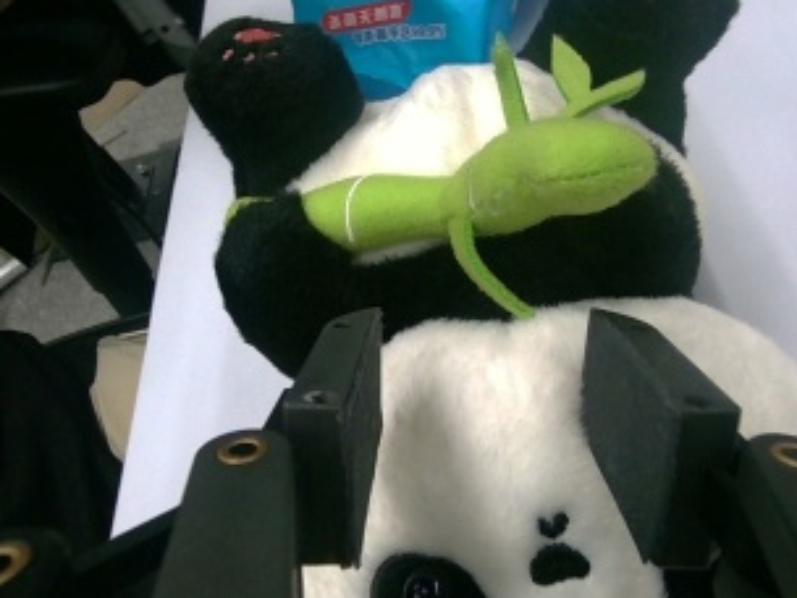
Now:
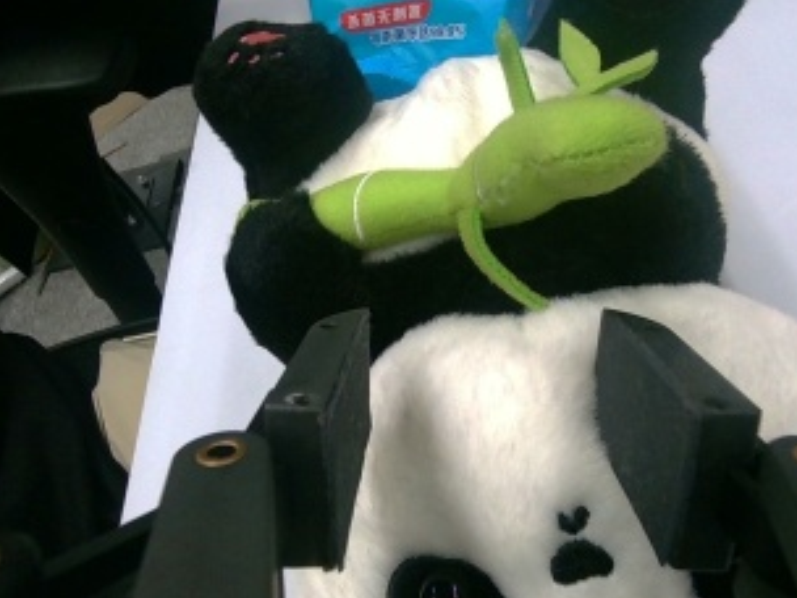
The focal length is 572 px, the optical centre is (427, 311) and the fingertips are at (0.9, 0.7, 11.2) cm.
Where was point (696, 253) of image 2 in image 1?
[674, 267]
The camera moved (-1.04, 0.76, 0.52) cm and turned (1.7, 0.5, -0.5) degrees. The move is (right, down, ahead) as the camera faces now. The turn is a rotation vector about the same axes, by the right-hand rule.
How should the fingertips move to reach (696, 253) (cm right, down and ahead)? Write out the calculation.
Same point in image 1: (674, 267)
Lens distortion: small
With the camera's turn undone = (674, 267) rotated by (-1.7, -0.5, 0.5) degrees = (668, 286)
Shift in y = 286 - 253 = 33 px
Pixels from centre = 286 - 311 = -25 px
Depth = (focal length * move down - pixels from centre * move ahead) / shift = (572 * 0.76 - (-25) * 0.52) / 33 = (434.72 - (-13)) / 33 = 447.72 / 33 = 13.6 cm
Right of the camera = (x - centre x) * depth / focal length = (696 - 427) * 13.6 / 572 = 6.4 cm
Down from the camera = (y - centre y) * depth / focal length = (253 - 311) * 13.6 / 572 = -1.4 cm
Offset = (right, down, depth) - fingertips = (6.4, -1.4, 13.6) - (0.9, 0.7, 11.2) = (5.5, -2.1, 2.4) cm
Would the fingertips close on that exact spot? no
